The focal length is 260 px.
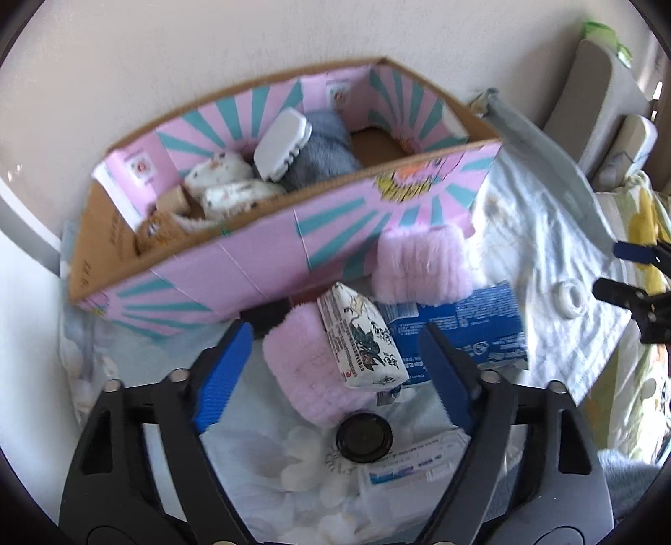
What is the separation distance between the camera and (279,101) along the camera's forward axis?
0.209m

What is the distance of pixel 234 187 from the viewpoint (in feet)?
0.656

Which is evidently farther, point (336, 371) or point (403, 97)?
point (403, 97)

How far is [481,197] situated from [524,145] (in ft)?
0.461

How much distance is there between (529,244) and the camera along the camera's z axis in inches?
9.86

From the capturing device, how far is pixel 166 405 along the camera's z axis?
5.7 centimetres

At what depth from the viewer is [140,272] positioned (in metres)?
0.108

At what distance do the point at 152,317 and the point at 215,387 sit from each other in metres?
0.124

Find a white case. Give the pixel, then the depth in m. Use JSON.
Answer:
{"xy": [283, 143], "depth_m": 0.192}

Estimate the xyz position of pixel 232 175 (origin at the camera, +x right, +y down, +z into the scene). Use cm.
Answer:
(-9.8, -9.1, 22.1)

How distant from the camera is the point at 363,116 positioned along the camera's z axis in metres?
0.263

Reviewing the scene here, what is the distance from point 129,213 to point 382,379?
0.263 meters

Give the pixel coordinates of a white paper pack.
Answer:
(411, 470)

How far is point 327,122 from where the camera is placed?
21.4cm

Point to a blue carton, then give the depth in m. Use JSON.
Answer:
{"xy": [461, 323], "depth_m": 0.162}

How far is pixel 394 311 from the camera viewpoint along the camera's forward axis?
0.170m

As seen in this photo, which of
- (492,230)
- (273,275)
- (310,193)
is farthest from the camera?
(492,230)

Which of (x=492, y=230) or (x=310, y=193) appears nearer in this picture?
(x=310, y=193)

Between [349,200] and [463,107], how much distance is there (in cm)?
13.6

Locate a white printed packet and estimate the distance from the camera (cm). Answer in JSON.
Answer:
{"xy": [361, 340], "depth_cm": 13.6}

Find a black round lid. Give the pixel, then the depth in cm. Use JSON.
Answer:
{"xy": [364, 436], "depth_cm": 14.5}

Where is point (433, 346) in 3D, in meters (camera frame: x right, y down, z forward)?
(0.039, 0.030, 0.094)
